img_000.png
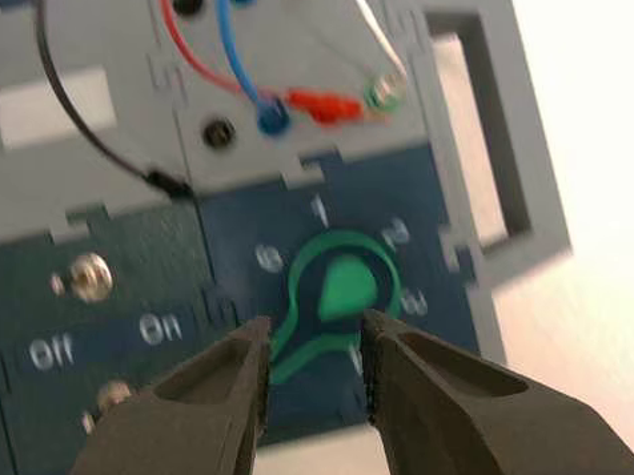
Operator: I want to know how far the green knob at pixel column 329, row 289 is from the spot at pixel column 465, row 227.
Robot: Roughly 6.5 cm
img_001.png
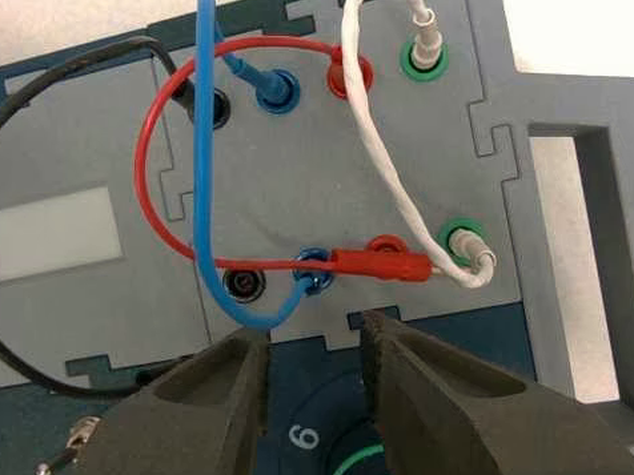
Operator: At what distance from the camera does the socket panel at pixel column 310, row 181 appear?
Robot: Roughly 18.0 cm
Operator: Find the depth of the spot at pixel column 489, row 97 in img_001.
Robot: Roughly 17.3 cm
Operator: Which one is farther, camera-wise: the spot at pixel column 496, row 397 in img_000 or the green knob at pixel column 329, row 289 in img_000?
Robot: The green knob at pixel column 329, row 289 in img_000
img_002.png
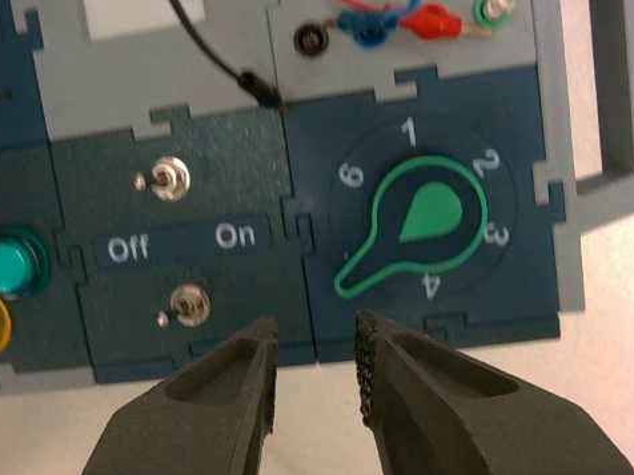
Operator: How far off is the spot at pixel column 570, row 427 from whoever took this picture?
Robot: Roughly 7.9 cm
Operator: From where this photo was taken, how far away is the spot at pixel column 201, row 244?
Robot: Roughly 23.7 cm
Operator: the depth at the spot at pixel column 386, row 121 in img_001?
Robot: Roughly 17.6 cm
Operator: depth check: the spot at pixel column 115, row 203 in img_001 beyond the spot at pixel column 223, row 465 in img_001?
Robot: Yep
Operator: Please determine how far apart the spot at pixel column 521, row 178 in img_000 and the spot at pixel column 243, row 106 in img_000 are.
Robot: Roughly 11.9 cm
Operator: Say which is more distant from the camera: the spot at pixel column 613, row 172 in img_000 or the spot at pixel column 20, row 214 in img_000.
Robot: The spot at pixel column 613, row 172 in img_000
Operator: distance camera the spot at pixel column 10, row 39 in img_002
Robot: Roughly 22.8 cm
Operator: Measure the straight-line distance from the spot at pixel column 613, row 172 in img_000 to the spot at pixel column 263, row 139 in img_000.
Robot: Roughly 21.4 cm
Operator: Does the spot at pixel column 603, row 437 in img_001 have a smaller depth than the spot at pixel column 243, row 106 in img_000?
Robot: Yep
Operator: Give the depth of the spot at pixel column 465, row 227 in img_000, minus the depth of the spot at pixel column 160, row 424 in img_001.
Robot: 15.9 cm
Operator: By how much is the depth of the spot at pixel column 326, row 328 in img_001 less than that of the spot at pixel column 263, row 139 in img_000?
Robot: 5.0 cm
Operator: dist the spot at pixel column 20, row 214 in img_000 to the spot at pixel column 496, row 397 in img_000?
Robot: Roughly 20.9 cm
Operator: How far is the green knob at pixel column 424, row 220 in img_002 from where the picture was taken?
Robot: Roughly 21.0 cm
